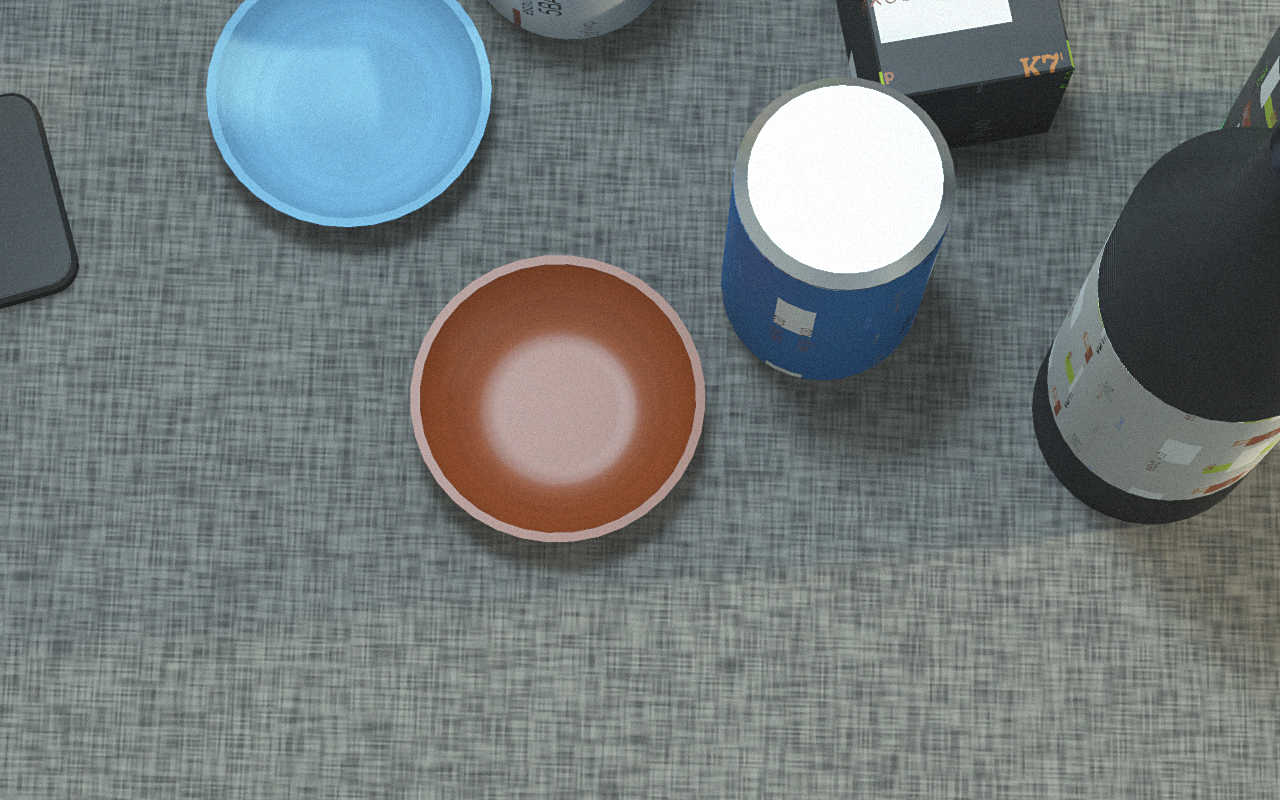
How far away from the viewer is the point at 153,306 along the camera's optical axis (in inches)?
42.89

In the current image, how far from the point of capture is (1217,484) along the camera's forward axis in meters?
1.021

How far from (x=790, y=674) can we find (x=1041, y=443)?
112mm

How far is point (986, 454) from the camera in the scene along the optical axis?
108.0 centimetres

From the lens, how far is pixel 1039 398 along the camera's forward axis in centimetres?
106.5

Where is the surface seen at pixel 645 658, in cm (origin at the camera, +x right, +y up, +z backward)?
(0.2, -8.4, -106.4)

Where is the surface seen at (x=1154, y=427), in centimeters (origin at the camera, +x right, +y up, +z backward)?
(15.0, -0.8, -95.7)

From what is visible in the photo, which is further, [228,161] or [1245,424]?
[228,161]

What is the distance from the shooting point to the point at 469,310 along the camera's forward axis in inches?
42.23

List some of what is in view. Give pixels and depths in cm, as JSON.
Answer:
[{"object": "can", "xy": [834, 226], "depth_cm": 97.1}]

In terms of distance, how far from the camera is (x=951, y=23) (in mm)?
1043

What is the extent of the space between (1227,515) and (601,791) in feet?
0.733

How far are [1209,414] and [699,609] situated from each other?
8.30 inches

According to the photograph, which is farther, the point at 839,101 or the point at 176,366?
the point at 176,366

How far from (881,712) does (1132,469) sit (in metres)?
0.119

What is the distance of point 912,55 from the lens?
40.98 inches

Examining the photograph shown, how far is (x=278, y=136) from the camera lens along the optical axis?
1.098 metres

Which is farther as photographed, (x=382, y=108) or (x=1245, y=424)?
(x=382, y=108)
